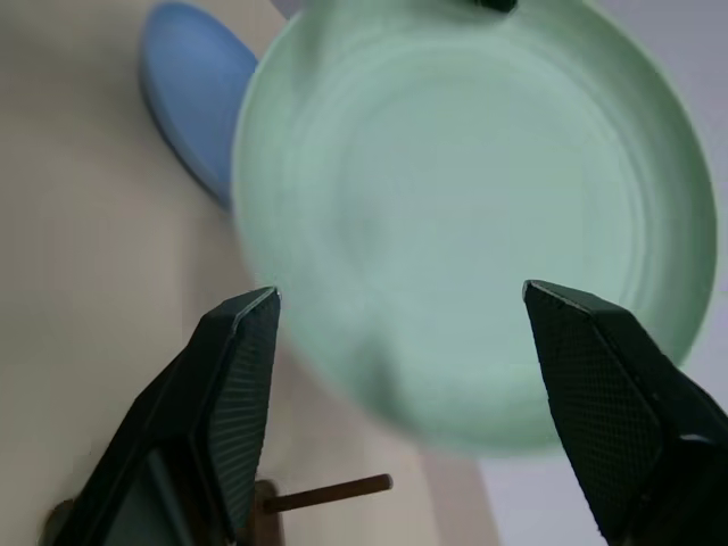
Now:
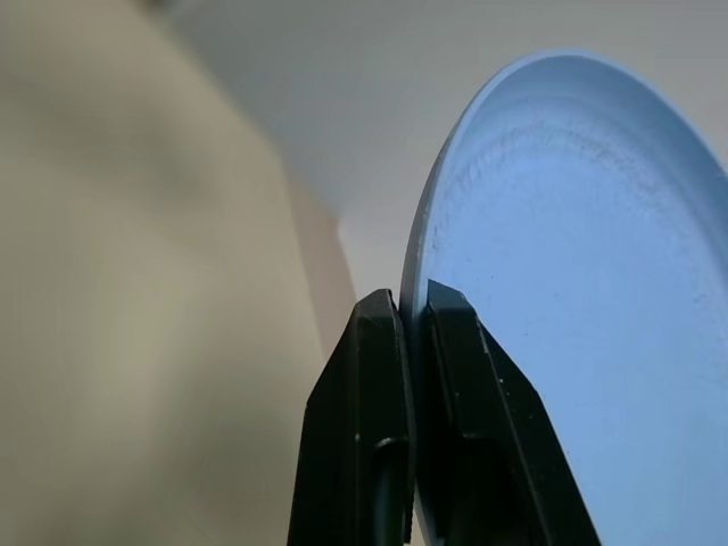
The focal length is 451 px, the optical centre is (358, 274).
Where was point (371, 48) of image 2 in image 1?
out of view
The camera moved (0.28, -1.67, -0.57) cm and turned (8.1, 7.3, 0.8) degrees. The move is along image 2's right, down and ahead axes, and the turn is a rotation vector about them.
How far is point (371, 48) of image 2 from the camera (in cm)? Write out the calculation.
Match in image 1: out of view, so can't triangulate
Depth by eye: about 83.8 cm
